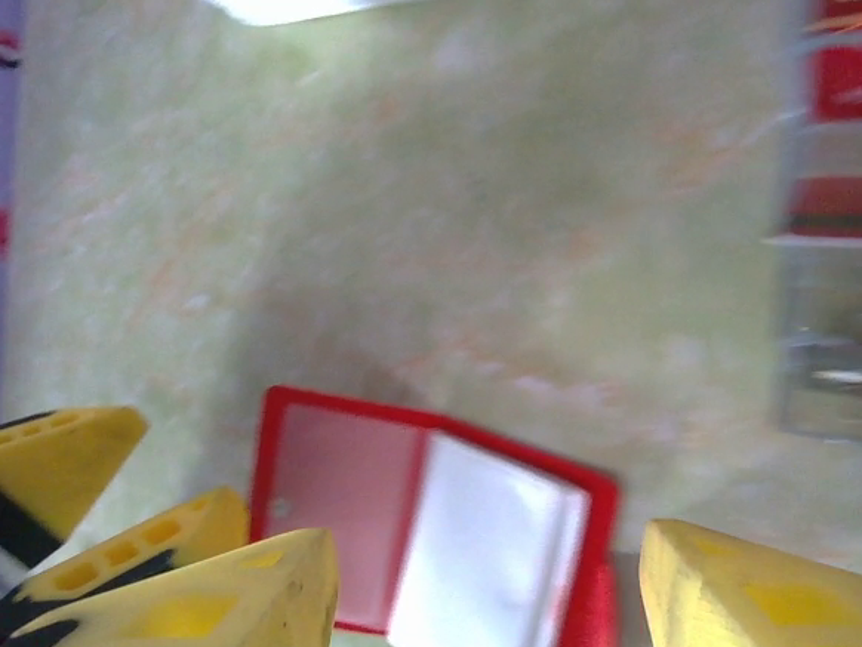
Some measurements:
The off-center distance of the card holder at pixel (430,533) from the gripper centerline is 2 centimeters left.
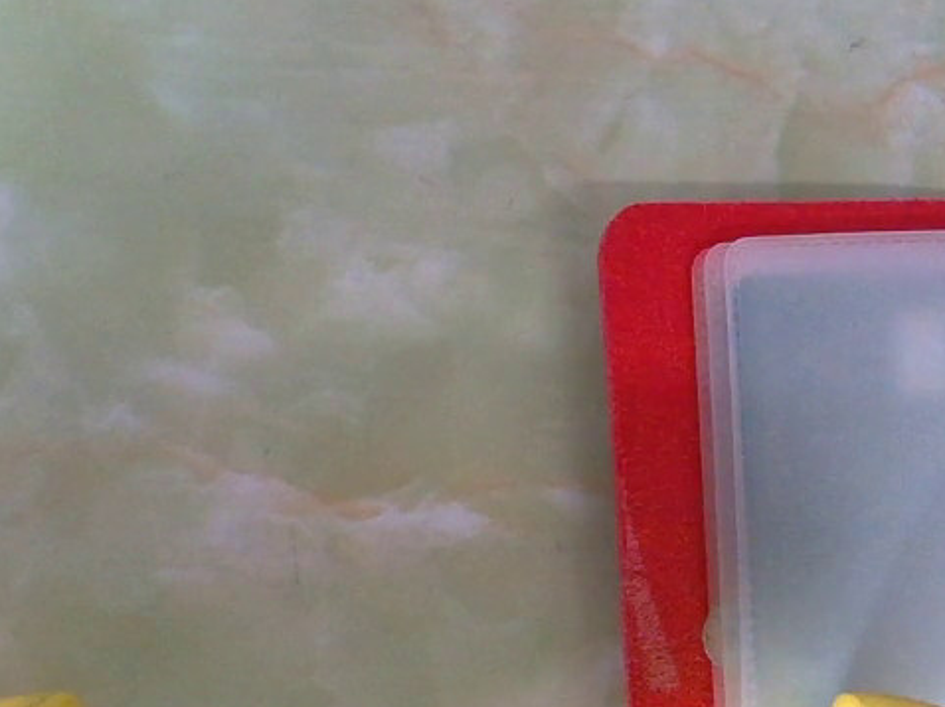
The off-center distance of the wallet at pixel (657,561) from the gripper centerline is 3 centimeters right.
